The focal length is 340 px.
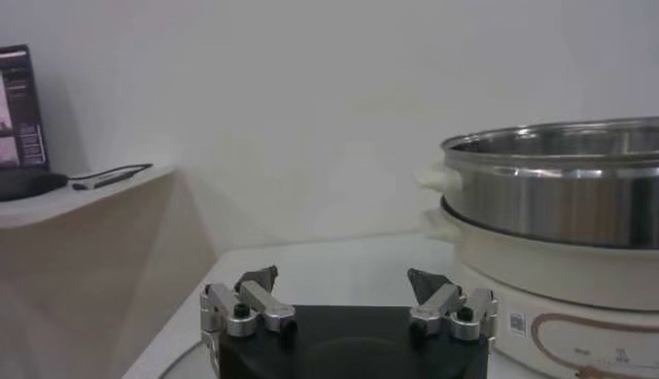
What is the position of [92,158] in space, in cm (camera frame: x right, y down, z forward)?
(-51.8, -7.1, 72.7)

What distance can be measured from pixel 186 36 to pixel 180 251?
0.46m

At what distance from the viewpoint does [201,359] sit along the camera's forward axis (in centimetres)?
42.6

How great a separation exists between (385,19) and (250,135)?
0.35 metres

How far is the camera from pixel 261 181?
2.359ft

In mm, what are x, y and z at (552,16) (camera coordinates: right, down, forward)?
(404, -317, 612)

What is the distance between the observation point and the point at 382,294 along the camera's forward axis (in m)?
0.51

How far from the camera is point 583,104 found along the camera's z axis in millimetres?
631

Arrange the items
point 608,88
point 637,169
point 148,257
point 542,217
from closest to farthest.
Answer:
1. point 637,169
2. point 542,217
3. point 608,88
4. point 148,257

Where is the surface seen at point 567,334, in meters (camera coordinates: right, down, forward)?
(0.211, 0.127, 0.298)

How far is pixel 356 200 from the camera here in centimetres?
71.7

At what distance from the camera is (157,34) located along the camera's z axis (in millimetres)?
665

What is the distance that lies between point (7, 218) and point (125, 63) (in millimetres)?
411

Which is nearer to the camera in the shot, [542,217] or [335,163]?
[542,217]

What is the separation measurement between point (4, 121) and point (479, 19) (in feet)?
3.08

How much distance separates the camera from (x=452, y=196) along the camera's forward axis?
1.243 feet

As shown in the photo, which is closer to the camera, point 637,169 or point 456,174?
point 637,169

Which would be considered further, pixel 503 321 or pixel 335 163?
pixel 335 163

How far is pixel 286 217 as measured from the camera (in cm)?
73.4

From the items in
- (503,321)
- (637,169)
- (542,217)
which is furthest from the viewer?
(503,321)

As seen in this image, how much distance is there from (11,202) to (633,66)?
103.1 cm

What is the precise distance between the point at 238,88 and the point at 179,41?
145 mm

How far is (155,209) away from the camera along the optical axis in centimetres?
74.5
